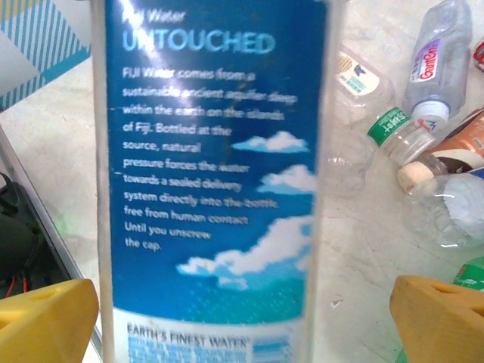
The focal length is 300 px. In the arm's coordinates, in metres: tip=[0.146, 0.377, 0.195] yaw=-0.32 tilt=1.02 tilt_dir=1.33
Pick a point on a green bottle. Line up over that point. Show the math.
Green bottle: at (470, 276)
Going straight down, the gripper lands at: (243, 294)
Gap right in the picture ≈ 0.146 m
Gap up in the picture ≈ 0.034 m
Picture right, in the arm's axes = (cos(yaw), sin(yaw)) = (cos(-0.32), sin(-0.32)) = (0.949, -0.315)
Picture up, in the arm's axes = (-sin(yaw), cos(yaw)) = (0.315, 0.949)
Move = gap right · picture right + gap up · picture up = 0.146 · (0.949, -0.315) + 0.034 · (0.315, 0.949) = (0.149, -0.014) m
Target = tip + move = (0.146, 0.377) + (0.149, -0.014) = (0.295, 0.363) m
Length of the move = √(0.149² + (-0.014)²) = 0.150 m
Lined up already (within 0.02 m)? 0.150 ≥ 0.02, so no
